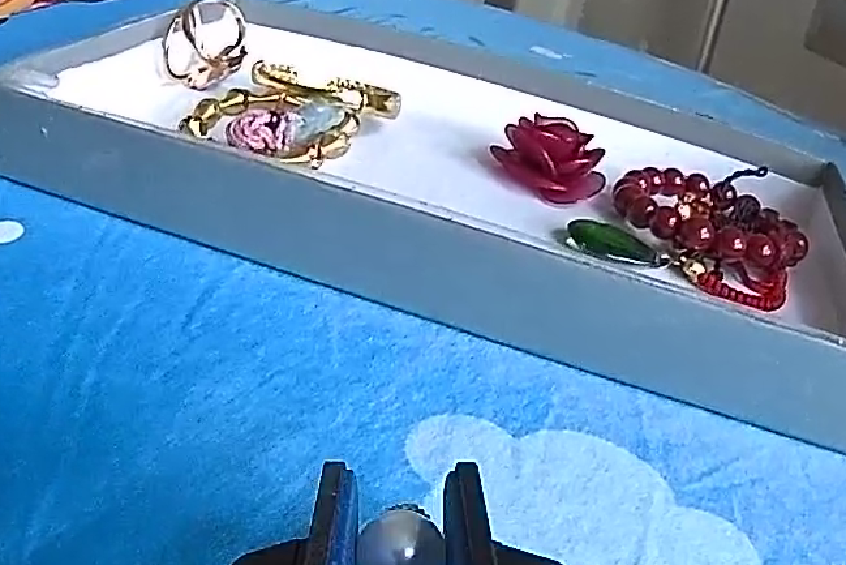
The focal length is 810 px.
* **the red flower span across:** 4.3 cm
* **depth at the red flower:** 28.5 cm
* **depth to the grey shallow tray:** 21.0 cm
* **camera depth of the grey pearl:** 12.3 cm
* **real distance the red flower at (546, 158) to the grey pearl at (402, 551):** 19.2 cm
